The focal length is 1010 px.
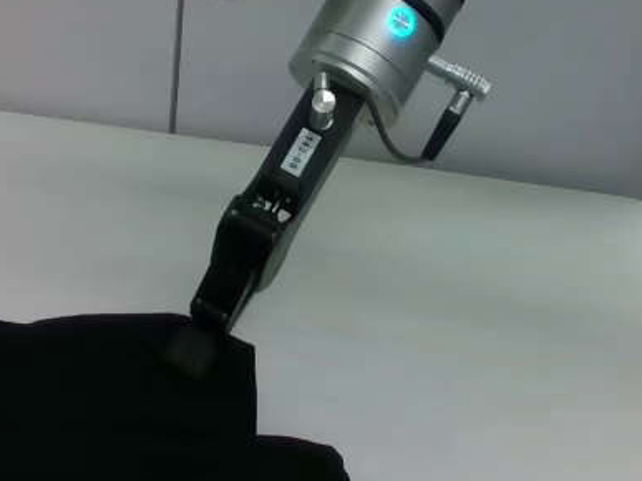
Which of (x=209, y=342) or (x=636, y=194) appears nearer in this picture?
(x=209, y=342)

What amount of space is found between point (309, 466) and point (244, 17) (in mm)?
450

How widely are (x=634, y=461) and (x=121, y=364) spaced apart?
23.3cm

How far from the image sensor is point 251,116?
0.80 meters

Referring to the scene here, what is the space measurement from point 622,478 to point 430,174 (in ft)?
1.23

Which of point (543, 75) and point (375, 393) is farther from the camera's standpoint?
point (543, 75)

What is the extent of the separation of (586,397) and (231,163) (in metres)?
0.35

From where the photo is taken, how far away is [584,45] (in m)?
0.77

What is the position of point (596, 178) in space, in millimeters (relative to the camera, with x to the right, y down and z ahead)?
(217, -50, 807)

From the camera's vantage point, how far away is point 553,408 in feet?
1.61

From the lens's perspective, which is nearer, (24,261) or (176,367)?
(176,367)

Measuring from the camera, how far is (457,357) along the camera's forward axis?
0.53m

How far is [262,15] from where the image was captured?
769mm

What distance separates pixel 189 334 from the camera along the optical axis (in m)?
0.48

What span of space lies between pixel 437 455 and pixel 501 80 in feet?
1.34

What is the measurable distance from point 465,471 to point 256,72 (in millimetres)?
435

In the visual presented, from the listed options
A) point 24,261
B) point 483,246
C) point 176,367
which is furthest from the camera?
point 483,246

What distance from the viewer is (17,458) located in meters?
0.38

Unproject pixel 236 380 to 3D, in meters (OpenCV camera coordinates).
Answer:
(-0.039, 0.064, 0.462)

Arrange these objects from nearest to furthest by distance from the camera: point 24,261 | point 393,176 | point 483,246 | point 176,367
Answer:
point 176,367, point 24,261, point 483,246, point 393,176

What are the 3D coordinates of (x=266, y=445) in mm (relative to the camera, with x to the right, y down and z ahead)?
(-22, 84, 417)

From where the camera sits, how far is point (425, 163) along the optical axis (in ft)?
2.64

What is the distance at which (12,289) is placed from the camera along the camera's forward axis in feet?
1.75
